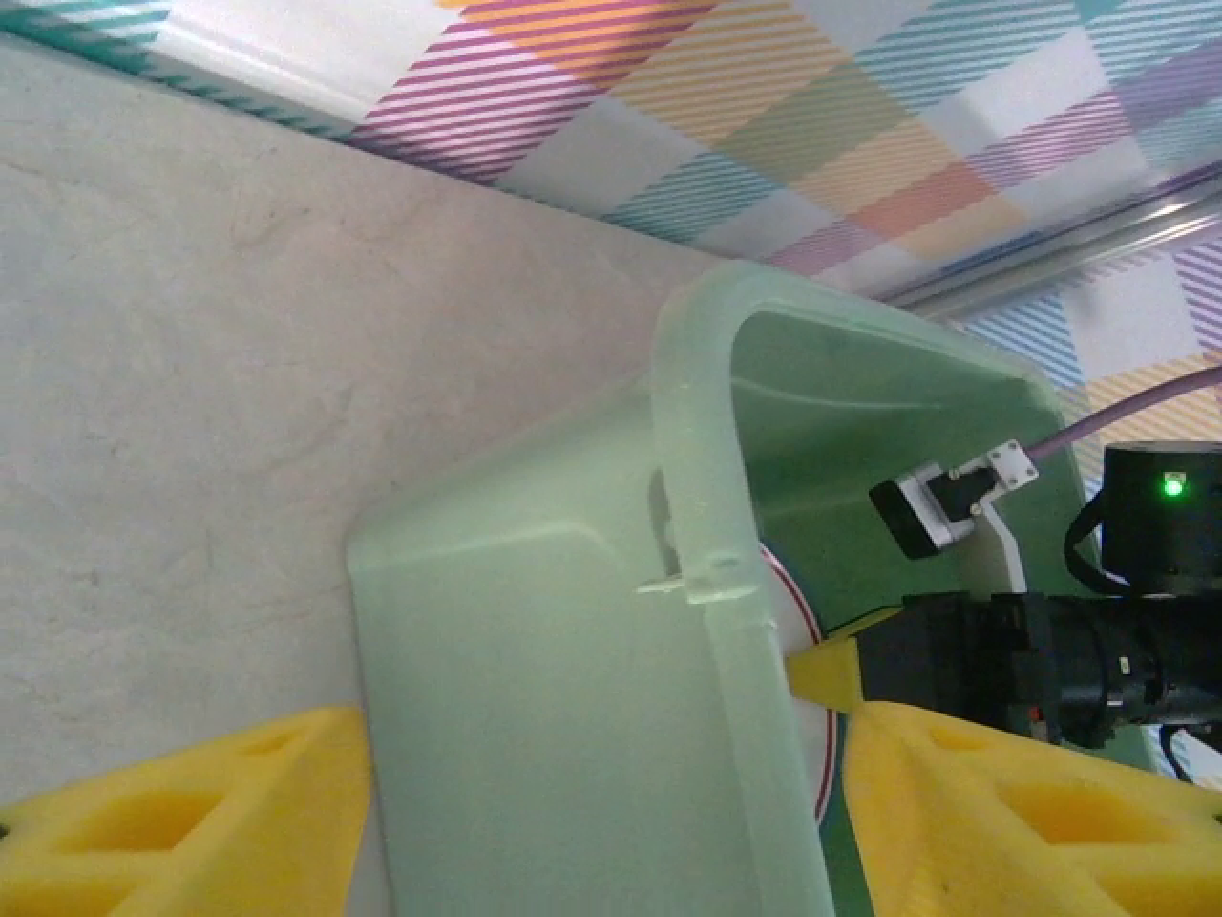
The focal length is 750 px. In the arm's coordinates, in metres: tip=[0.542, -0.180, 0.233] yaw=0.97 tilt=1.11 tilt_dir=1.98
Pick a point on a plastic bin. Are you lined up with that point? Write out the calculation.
Plastic bin: pixel (583, 715)
Going straight down, the gripper lands at: (104, 769)
Error right in the picture ≈ 0.068 m
Error up in the picture ≈ 0.012 m
Picture right, in the arm's axes = (cos(yaw), sin(yaw)) = (cos(0.97), sin(0.97)) = (0.565, 0.825)
Picture up, in the arm's axes = (-sin(yaw), cos(yaw)) = (-0.825, 0.565)
Move = error right · picture right + error up · picture up = 0.068 · (0.565, 0.825) + 0.012 · (-0.825, 0.565) = (0.029, 0.063) m
Goal = tip + move = (0.542, -0.180) + (0.029, 0.063) = (0.571, -0.117) m
Distance to move = √(0.029² + 0.063²) = 0.069 m
Lined up (within 0.02 m)? 0.069 ≥ 0.02, so no
